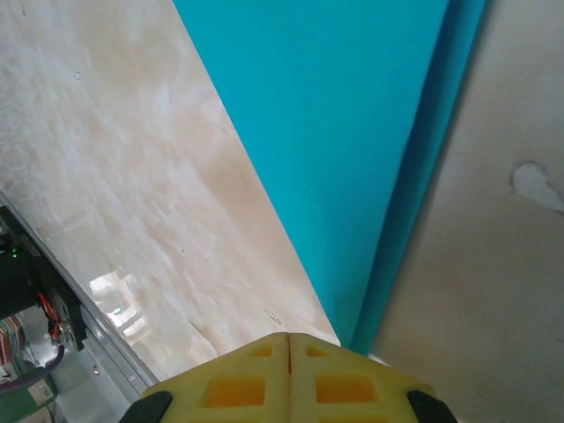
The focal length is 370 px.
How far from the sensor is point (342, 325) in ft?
0.310

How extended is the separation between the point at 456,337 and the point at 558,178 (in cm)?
3.8

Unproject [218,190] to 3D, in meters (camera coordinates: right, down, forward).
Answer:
(-0.020, -0.007, 0.119)

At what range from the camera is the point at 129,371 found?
0.890 ft

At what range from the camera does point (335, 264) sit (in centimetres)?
9.0

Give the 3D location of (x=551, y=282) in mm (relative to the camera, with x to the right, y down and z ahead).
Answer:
(45, 12, 61)

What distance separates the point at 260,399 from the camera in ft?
0.232

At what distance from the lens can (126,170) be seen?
0.533 ft

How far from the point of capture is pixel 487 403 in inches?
3.01

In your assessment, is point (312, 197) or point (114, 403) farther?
point (114, 403)

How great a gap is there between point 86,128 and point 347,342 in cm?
15.7

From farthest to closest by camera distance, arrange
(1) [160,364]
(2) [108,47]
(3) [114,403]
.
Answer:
(3) [114,403], (1) [160,364], (2) [108,47]

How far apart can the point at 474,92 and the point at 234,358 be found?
0.220 feet

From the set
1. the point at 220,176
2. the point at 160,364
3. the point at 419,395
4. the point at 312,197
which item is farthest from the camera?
the point at 160,364

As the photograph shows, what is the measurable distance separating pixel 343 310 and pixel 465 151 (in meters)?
0.049

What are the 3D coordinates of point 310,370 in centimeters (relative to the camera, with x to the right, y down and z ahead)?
(0.5, 3.1, 7.1)

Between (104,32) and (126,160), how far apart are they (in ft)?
0.164

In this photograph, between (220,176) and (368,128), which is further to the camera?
(220,176)

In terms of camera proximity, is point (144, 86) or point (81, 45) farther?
point (81, 45)

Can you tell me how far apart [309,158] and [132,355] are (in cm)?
22.4

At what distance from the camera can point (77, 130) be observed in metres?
0.188

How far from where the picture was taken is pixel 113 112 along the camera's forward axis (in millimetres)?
153

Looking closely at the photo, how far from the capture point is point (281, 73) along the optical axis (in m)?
0.085
